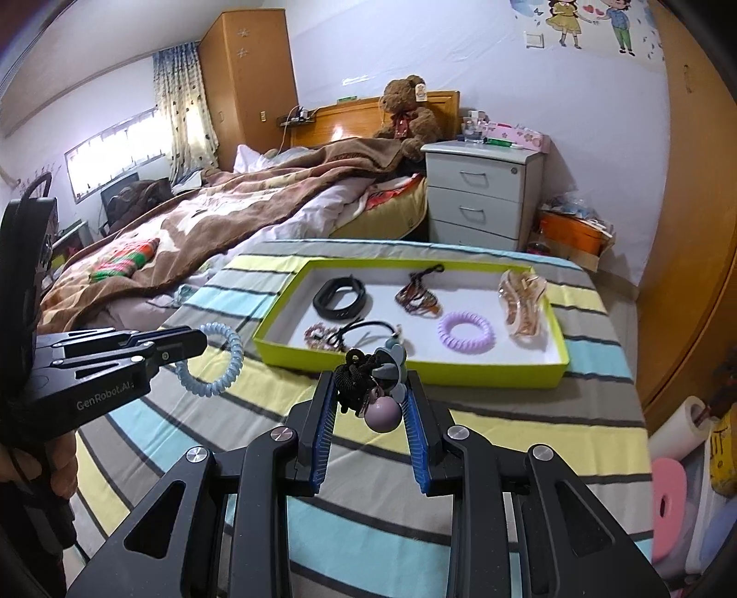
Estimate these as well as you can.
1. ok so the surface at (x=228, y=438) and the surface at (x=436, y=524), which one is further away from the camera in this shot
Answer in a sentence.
The surface at (x=228, y=438) lies farther out.
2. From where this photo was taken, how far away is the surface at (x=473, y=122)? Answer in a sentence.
I'd estimate 102.2 cm.
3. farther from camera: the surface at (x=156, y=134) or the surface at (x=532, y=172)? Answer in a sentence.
It would be the surface at (x=156, y=134).
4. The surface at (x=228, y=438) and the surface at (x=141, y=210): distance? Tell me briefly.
240.7 cm
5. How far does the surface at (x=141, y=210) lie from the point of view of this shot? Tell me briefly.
Approximately 164.5 cm.
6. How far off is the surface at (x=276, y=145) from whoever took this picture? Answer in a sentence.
It's about 192.1 cm away.
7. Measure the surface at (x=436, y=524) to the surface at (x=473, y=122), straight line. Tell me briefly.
Just about 140.1 cm.
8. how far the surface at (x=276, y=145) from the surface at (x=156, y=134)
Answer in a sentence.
My estimate is 129.1 cm.
